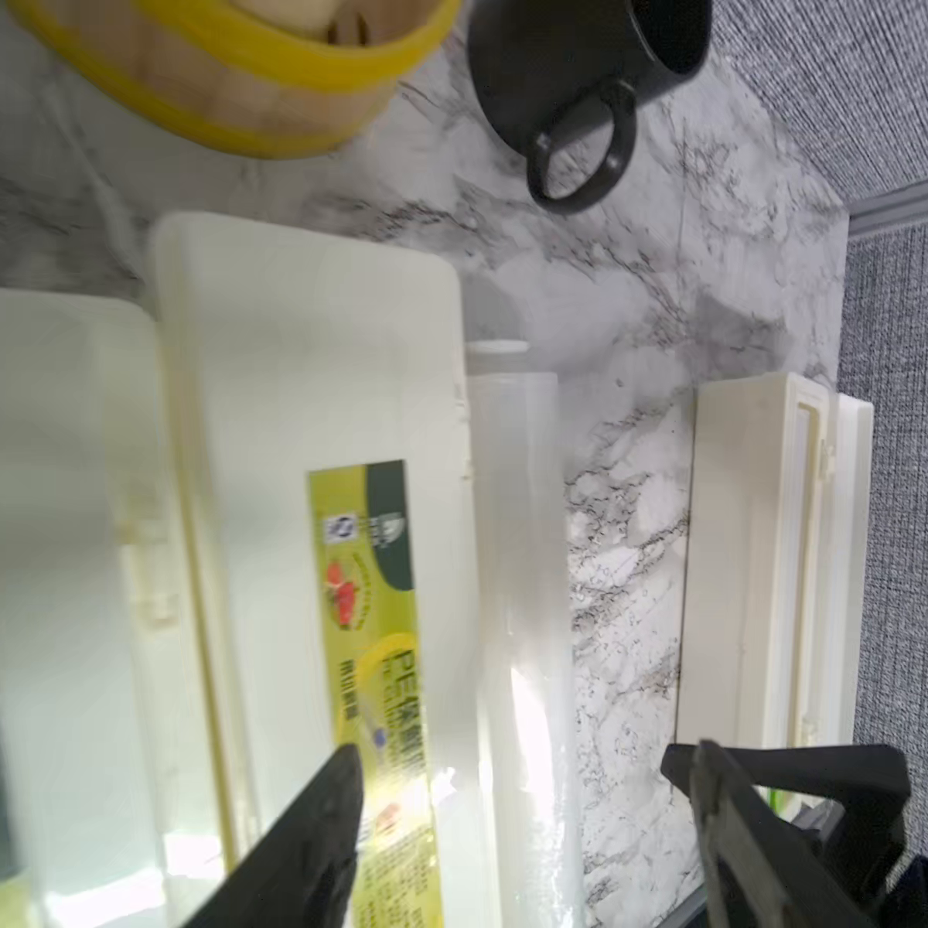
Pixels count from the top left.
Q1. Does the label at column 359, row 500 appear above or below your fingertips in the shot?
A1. above

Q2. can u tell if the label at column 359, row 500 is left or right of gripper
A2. left

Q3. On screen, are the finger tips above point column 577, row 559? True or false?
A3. false

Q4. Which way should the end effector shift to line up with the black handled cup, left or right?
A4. right

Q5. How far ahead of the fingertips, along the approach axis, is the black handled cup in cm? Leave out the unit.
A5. 22.3

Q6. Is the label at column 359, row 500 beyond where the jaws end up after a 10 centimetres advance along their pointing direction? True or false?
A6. false

